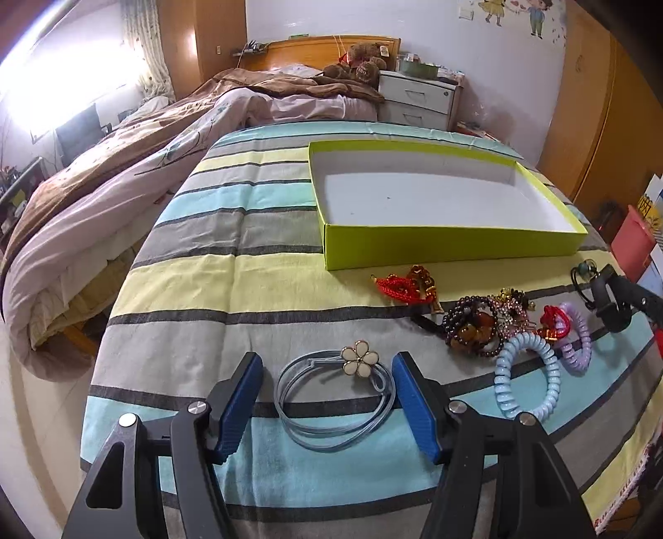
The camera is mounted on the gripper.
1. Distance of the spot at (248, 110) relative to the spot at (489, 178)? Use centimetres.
Approx. 68.5 cm.
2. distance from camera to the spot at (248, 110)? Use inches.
Approx. 23.5 in.
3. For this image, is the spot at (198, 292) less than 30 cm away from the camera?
Yes.
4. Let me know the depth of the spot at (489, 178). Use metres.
Approx. 0.257 m.
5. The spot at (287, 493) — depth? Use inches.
Approx. 3.2 in.
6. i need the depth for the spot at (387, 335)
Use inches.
Approx. 5.2 in.
